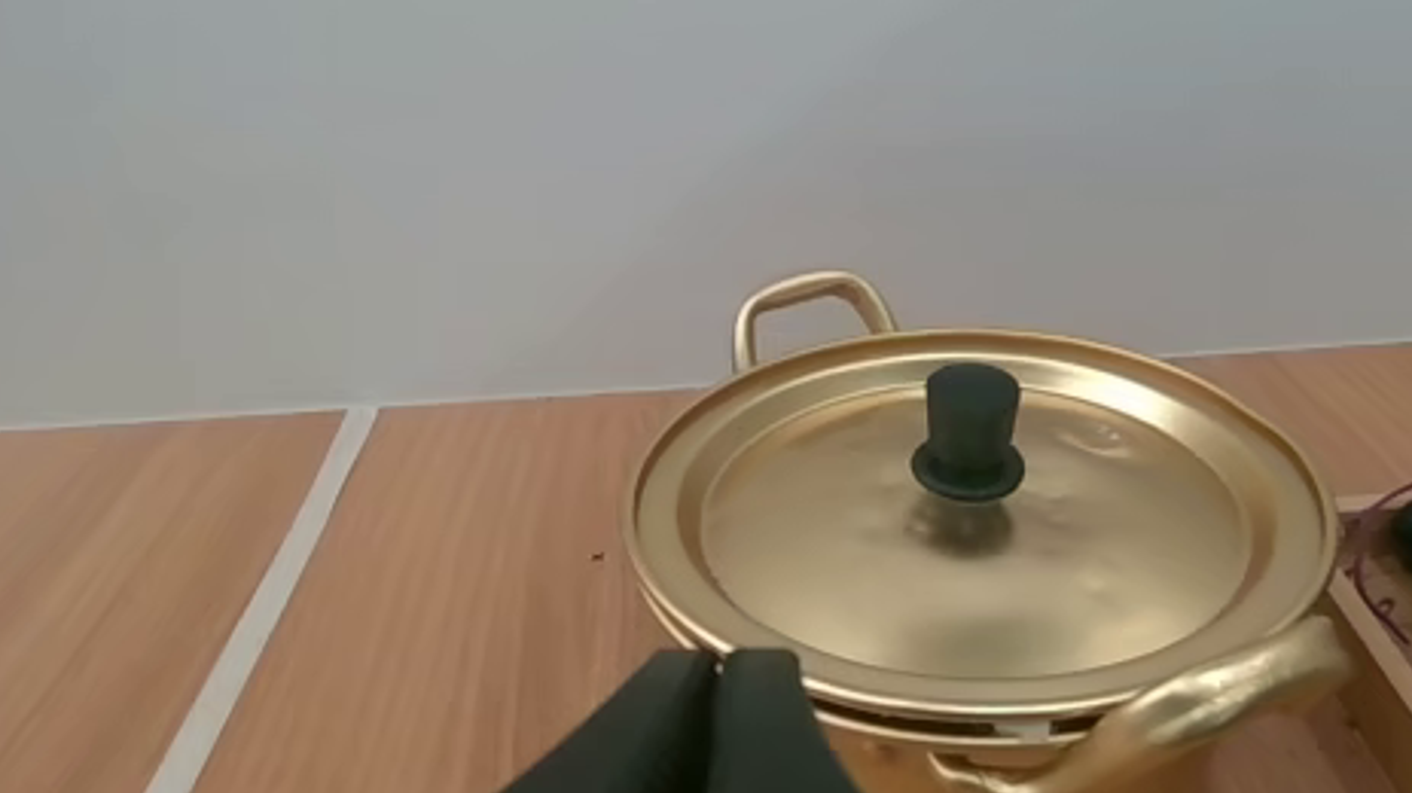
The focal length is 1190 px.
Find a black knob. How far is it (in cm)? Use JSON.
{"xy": [968, 462], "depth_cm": 28.6}
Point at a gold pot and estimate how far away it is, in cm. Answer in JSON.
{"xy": [1029, 620], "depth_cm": 24.9}
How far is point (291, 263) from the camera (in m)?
0.465
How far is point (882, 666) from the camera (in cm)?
23.9
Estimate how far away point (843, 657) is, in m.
0.245
